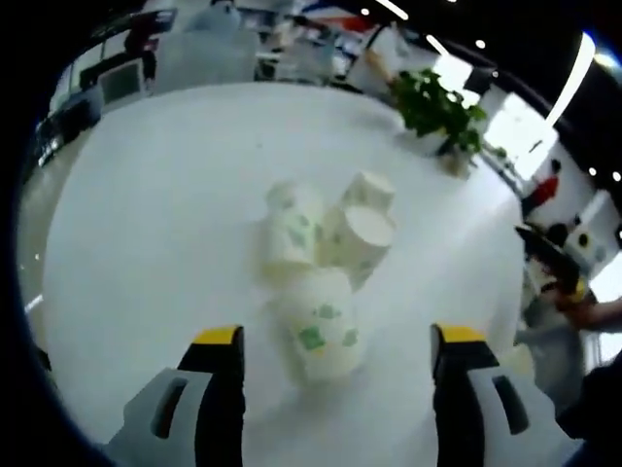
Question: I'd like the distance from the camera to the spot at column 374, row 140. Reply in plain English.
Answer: Approximately 54.7 cm.

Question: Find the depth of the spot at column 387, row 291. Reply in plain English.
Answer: Somewhere near 24.5 cm.

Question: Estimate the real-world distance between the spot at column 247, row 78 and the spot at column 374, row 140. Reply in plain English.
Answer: Estimated: 229.7 cm.

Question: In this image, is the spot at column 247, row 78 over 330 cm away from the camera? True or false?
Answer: false

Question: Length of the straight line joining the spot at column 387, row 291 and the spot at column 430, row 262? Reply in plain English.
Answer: Straight line: 11.0 cm.

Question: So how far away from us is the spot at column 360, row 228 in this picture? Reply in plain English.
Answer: About 17.6 cm from the camera.

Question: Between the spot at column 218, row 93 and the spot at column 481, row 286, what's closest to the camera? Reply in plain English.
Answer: The spot at column 481, row 286, by the look of it.

